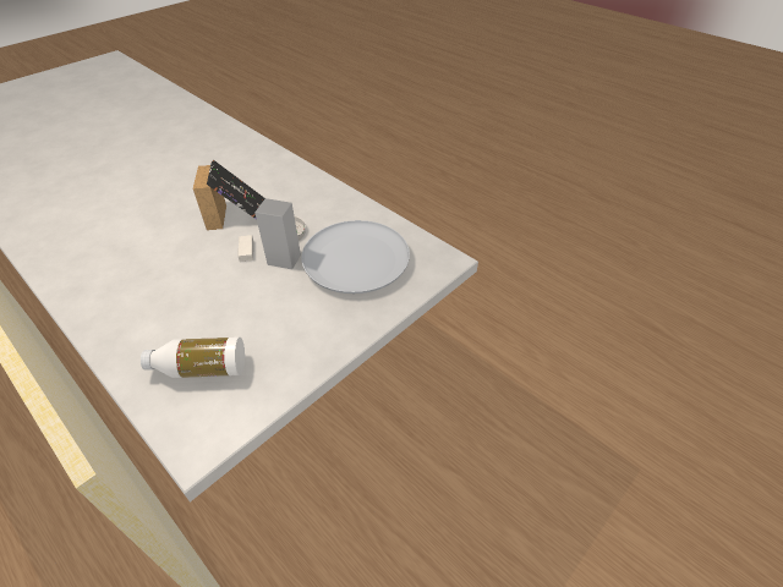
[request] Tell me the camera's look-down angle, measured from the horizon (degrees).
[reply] About 46 deg.
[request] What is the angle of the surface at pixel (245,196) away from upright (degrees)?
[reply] About 40 deg.
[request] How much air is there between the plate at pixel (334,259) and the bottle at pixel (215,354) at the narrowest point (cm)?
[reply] About 17.1 centimetres.
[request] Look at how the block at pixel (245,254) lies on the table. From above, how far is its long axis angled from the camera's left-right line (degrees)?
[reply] About 80 deg.
